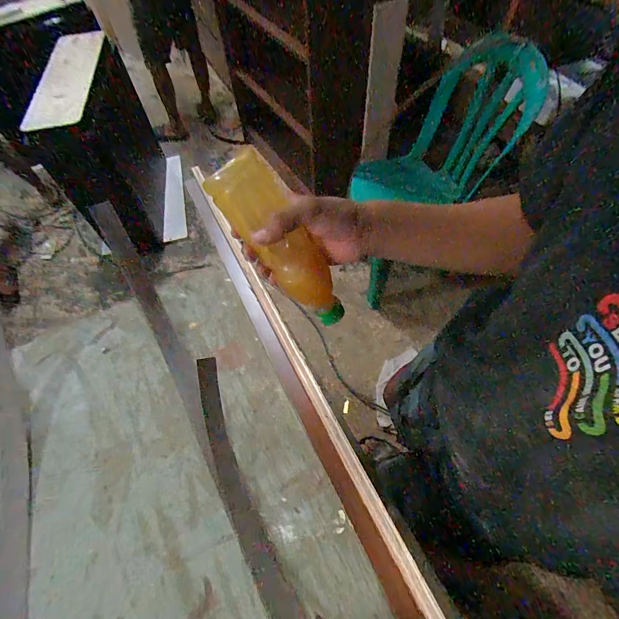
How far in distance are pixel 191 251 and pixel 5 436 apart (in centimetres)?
40.8

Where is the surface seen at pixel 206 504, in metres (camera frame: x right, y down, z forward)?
(-0.141, 0.266, 0.479)

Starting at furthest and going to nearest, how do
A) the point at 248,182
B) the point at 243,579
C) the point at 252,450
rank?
the point at 252,450, the point at 243,579, the point at 248,182

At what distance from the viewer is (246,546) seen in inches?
17.71

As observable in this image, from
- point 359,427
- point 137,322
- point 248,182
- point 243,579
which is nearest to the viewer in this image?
point 248,182

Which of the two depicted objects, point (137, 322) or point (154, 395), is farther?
point (137, 322)

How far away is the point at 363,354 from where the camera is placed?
1.559 m

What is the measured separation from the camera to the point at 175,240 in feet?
2.160

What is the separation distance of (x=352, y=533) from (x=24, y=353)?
0.598 m

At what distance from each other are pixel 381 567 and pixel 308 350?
3.690 ft

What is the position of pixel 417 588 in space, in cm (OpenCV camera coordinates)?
(11.9, 30.7, 38.6)

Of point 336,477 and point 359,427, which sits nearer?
point 336,477

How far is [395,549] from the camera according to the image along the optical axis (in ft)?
1.338

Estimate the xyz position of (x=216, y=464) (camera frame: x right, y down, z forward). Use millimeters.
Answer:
(-134, 223, 503)

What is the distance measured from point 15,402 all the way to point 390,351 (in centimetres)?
130.7

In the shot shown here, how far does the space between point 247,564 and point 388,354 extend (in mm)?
1209

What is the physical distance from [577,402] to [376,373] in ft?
4.414

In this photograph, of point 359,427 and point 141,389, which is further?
point 359,427

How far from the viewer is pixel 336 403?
1.397 meters

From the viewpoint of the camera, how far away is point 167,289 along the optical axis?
0.669 m

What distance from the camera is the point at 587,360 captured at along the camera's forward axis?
0.223 meters

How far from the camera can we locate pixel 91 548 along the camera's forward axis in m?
0.459

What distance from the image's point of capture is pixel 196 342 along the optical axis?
61.8 centimetres
